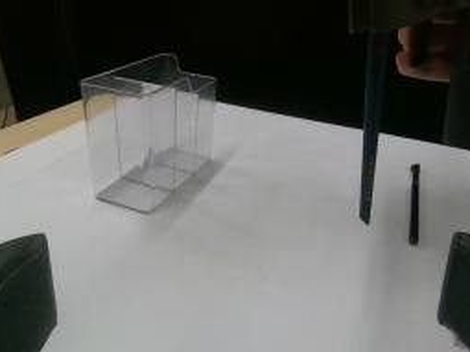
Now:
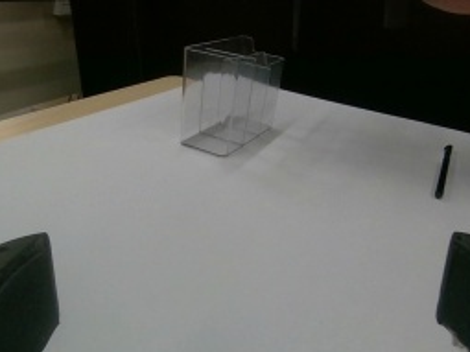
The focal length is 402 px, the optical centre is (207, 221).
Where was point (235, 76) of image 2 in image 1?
[151, 110]
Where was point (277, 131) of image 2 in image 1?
[217, 164]
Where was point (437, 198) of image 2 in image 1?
[413, 241]
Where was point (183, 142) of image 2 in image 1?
[98, 196]
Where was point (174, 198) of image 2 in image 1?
[79, 289]
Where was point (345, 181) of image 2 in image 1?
[302, 230]
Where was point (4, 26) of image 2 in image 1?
out of view
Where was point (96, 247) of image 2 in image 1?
out of view
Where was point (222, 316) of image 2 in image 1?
out of view
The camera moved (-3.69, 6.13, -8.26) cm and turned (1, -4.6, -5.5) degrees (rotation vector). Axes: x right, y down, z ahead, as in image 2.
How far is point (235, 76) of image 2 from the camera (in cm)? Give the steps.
In image 1: (151, 110)
Lens distortion: small
Without the rotation = (151, 110) rotated by (-1, 4.6, 5.5) degrees = (194, 115)
Parallax in x = 194 - 235 = -41 px
Pixels from centre = 194 - 207 = -13 px
Depth = (focal length * move right - pixels from centre * move ahead) / parallax = (402 * (-3.69) - (-13) * (-8.26)) / (-41) = (-1483.38 - 107.38) / (-41) = -1590.76 / (-41) = 38.8 cm
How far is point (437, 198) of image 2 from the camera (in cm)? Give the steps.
In image 1: (413, 241)
Lens distortion: small
Without the rotation = (413, 241) rotated by (-1, 4.6, 5.5) degrees = (452, 271)
Parallax in y = 271 - 198 = 73 px
Pixels from centre = 271 - 221 = 50 px
Depth = (focal length * move down - pixels from centre * move ahead) / parallax = (402 * 6.13 - 50 * (-8.26)) / 73 = (2464.26 - (-413)) / 73 = 2877.26 / 73 = 39.4 cm
